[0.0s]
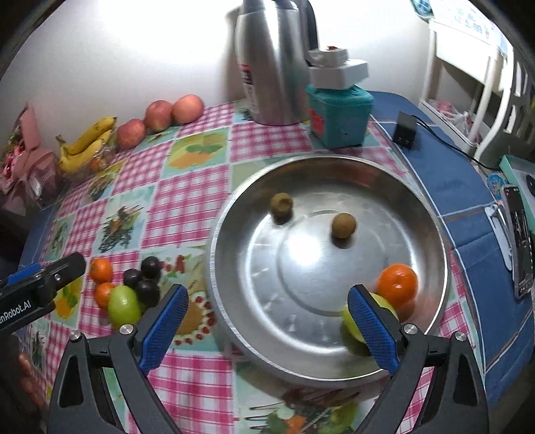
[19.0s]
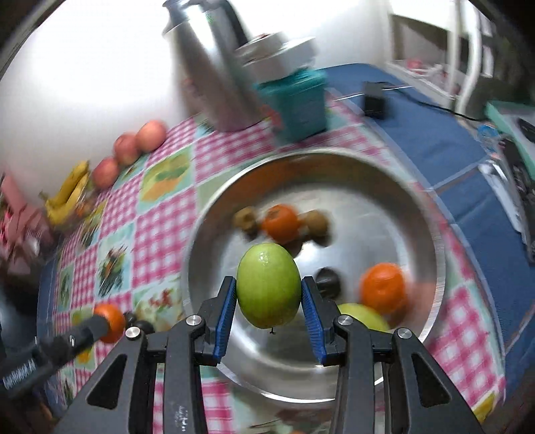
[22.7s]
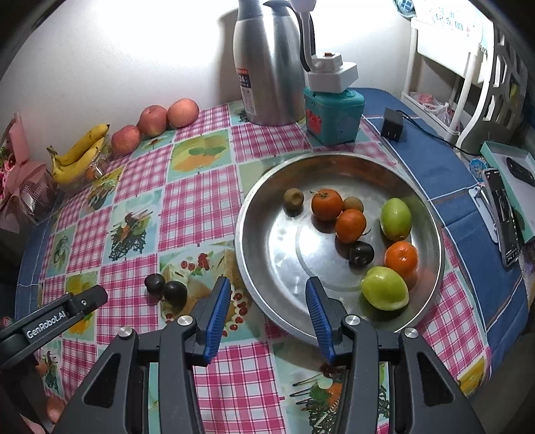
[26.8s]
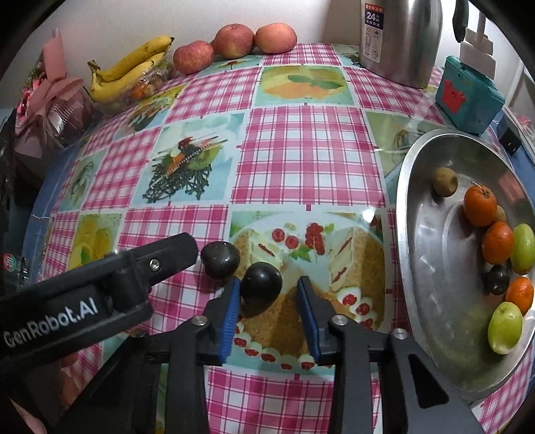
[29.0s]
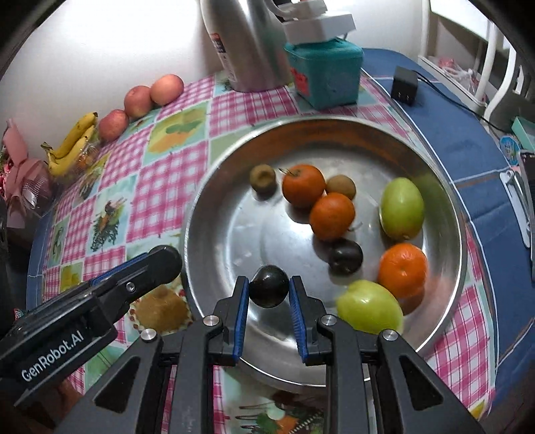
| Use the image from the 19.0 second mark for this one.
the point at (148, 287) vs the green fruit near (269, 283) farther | the point at (148, 287) |
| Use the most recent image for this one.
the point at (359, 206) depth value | 16 cm |
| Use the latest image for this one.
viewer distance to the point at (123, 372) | 4 cm |
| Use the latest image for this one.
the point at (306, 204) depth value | 16 cm |
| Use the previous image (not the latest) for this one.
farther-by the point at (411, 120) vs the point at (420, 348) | 11 cm |
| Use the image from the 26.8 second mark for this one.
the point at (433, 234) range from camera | 12 cm |
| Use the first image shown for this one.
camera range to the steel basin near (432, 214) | 16 cm |
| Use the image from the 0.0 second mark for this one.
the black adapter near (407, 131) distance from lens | 24 cm |
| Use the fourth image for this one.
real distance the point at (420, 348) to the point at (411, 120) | 22 cm |
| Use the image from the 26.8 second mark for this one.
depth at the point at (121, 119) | 27 cm |
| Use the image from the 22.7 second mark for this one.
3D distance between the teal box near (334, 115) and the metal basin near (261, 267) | 23 cm |
